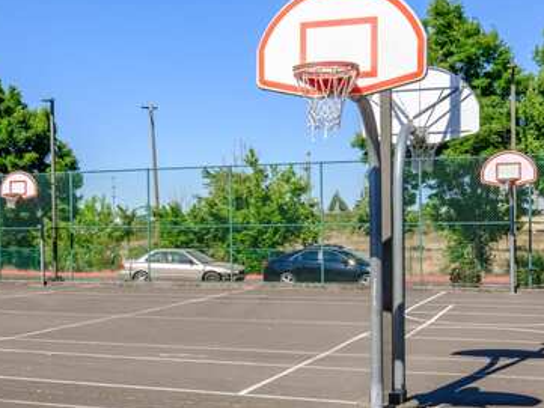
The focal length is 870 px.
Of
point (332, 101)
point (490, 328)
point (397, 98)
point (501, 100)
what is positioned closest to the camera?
point (332, 101)

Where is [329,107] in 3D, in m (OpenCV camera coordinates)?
(0.58, -0.99, 9.00)

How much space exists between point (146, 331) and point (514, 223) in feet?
42.5

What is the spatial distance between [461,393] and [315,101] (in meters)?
4.11

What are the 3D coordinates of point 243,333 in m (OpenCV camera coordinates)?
(-0.55, 2.50, 16.60)

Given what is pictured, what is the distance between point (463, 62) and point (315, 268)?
12.1 meters

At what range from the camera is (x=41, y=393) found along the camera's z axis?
1057cm

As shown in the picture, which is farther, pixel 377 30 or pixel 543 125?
pixel 543 125

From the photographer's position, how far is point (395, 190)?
9226 mm

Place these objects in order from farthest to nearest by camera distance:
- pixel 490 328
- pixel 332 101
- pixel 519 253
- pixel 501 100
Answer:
1. pixel 501 100
2. pixel 519 253
3. pixel 490 328
4. pixel 332 101

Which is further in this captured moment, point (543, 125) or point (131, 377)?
point (543, 125)

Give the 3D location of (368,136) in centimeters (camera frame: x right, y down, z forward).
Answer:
(97, -68, 885)

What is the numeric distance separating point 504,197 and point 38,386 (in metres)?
19.0

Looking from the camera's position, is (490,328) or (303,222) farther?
(303,222)

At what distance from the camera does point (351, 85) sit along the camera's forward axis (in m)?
8.80

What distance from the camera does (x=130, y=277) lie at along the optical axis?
3043 cm

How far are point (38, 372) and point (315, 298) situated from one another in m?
13.5

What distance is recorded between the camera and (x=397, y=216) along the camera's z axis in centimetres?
933

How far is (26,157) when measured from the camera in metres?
41.0

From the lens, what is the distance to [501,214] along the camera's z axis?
26704 millimetres

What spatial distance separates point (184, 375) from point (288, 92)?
4.68m

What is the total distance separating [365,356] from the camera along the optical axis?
44.7 feet

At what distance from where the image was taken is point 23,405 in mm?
9808
